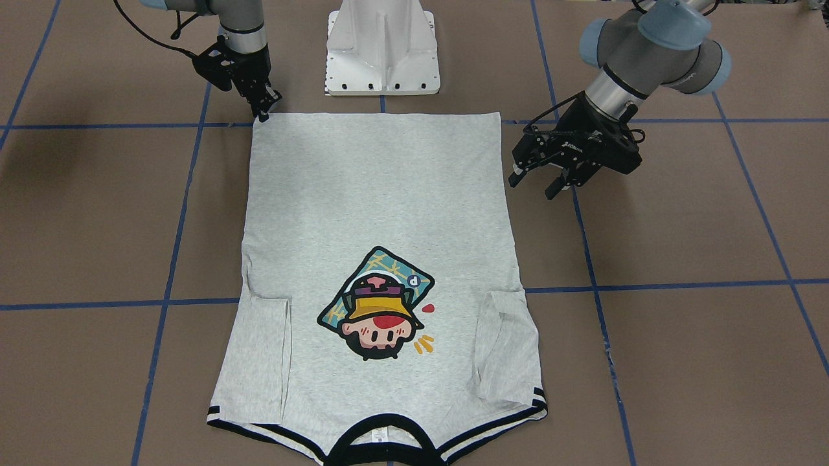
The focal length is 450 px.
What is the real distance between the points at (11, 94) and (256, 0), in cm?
66.7
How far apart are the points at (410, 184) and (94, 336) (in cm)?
63.9
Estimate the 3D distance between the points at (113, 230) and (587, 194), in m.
0.95
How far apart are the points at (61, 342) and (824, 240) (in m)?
1.48
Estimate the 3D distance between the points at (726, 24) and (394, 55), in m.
0.91
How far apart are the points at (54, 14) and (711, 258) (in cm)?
158.9
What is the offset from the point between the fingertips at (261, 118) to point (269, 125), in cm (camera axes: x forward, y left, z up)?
-0.7, -2.0, -1.8
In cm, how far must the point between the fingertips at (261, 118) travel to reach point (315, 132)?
12.6
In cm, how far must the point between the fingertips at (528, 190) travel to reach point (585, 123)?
15.8
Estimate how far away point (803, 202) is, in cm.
96.5
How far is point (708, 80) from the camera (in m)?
0.62
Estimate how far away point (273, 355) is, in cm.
77.6
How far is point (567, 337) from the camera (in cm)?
81.6
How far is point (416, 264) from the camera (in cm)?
85.7
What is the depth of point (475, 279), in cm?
85.1
